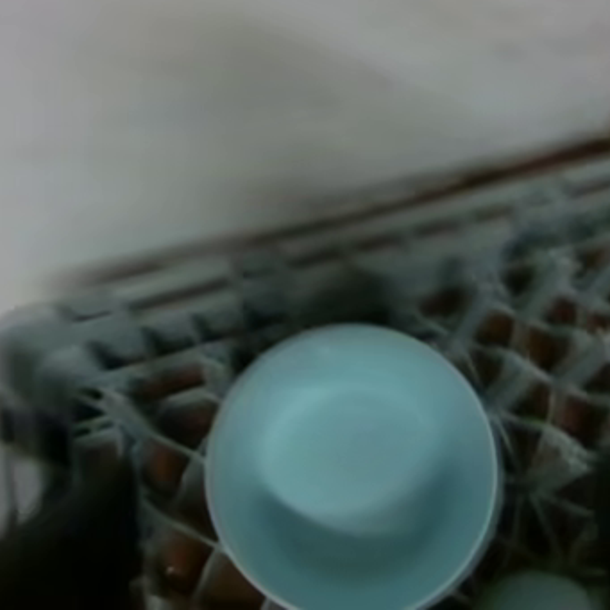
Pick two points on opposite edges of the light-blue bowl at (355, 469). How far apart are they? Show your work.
True span ≈ 12.4 cm
Edge pixels: (206, 467), (498, 467)
Span in pixels = 498 − 206 = 292 px
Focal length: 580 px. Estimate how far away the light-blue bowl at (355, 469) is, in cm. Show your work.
Depth = focal length × true span / span in pixels = 580 × 12.4 / 292 = 24.6 cm
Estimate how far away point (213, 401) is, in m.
0.378
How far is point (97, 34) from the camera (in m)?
0.264
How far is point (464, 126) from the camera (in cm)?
43.1
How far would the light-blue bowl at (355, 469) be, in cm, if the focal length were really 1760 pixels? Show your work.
Depth = focal length × true span / span in pixels = 1760 × 12.4 / 292 = 74.7 cm
